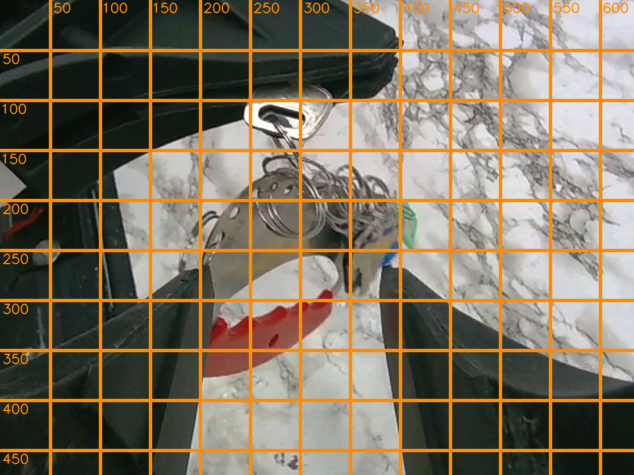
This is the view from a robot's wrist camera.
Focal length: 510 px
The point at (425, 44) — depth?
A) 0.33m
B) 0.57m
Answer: B) 0.57m
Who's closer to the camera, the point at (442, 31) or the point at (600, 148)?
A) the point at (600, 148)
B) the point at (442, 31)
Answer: A) the point at (600, 148)
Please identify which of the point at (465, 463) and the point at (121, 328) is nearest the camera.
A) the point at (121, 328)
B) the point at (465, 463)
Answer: B) the point at (465, 463)
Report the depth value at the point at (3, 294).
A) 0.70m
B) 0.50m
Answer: B) 0.50m
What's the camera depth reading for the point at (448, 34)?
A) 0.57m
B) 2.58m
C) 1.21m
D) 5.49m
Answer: A) 0.57m
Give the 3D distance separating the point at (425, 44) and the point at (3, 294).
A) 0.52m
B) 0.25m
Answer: A) 0.52m
